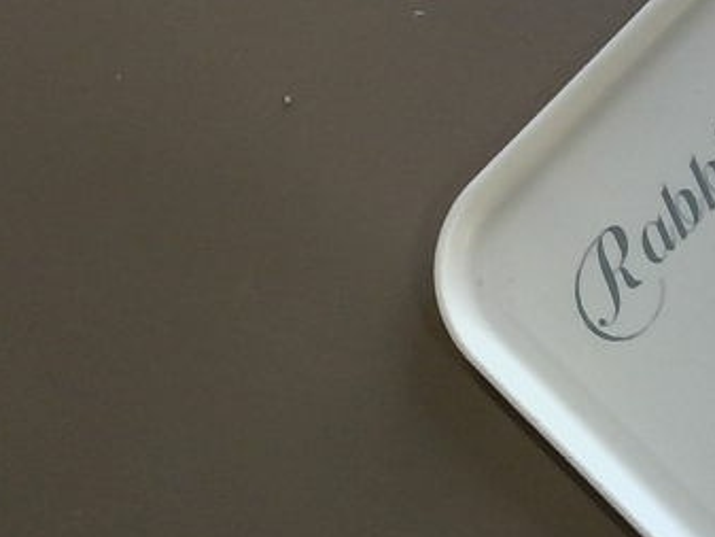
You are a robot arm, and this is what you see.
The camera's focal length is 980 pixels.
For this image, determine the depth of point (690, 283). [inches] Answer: Somewhere near 10.6in.
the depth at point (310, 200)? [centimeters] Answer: It's 29.0cm away.
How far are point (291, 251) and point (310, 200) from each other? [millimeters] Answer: 16mm
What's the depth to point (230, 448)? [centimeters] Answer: The depth is 29.3cm.
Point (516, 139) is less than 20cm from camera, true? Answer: no
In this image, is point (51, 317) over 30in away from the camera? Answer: no
